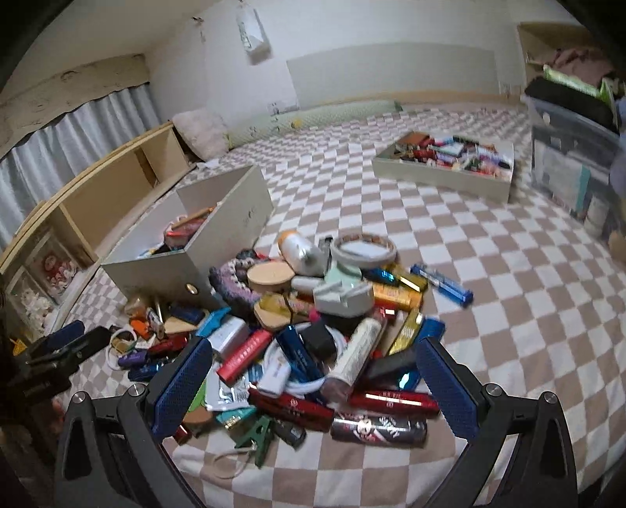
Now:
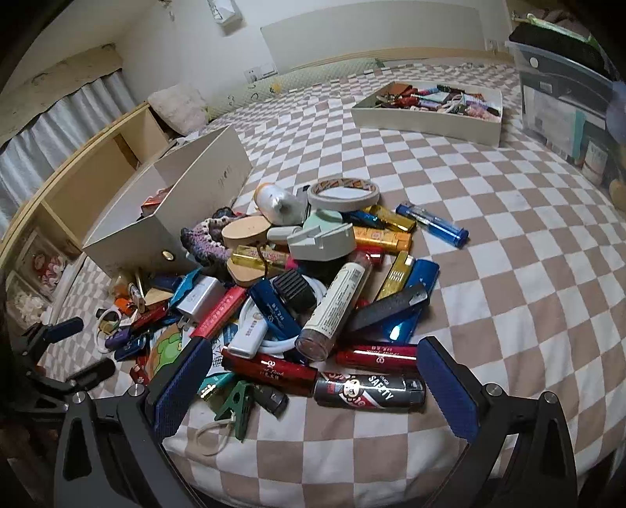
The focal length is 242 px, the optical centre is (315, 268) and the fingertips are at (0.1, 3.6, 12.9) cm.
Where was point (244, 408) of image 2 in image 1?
[265, 439]
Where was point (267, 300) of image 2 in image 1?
[293, 347]
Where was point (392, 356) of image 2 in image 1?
[400, 401]
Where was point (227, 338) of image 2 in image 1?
[252, 376]
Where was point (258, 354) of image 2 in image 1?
[283, 394]
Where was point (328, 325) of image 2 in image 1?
[349, 374]
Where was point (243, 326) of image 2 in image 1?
[269, 368]
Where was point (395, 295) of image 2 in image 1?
[406, 349]
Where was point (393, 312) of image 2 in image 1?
[403, 364]
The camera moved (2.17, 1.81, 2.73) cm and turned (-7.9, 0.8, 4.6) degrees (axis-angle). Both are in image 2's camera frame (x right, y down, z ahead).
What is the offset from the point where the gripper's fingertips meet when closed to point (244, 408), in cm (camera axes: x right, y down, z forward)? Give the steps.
Match in image 1: (265, 439)
Lens distortion: too large to triangulate
Depth by eye ≈ 16.6 cm
Right of the camera ≈ -5.8 cm
Down from the camera ≈ 11.3 cm
From the fingertips = (right, down, depth) − fingertips = (-5.8, 11.3, 16.6) − (0.1, 3.6, 12.9) = (-5.9, 7.7, 3.7) cm
Would closing now pinch that exact spot? no
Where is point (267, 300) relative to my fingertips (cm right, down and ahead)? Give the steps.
Match in image 1: (293, 347)
Lens distortion: small
Corrected for the turn = (293, 347) rotated by (7.9, -0.8, -4.6) degrees = (295, 313)
Parallax in x = 295 − 267 = 28 px
Pixels from centre = 295 − 315 = -20 px
Depth = (focal length × move right − pixels from centre × move ahead) ÷ parallax = (242 × 2.17 − (-20) × 2.73) ÷ 28 = (525.14 − (-54.6)) ÷ 28 = 579.74 ÷ 28 = 20.7 cm
Right of the camera = (x − centre x) × depth ÷ focal length = (267 − 315) × 20.7 ÷ 242 = -4.1 cm
Down from the camera = (y − centre y) × depth ÷ focal length = (300 − 268) × 20.7 ÷ 242 = 2.7 cm
From the fingertips = (right, down, depth) − fingertips = (-4.1, 2.7, 20.7) − (0.1, 3.6, 12.9) = (-4.2, -0.9, 7.8) cm
Would closing now pinch that exact spot? no
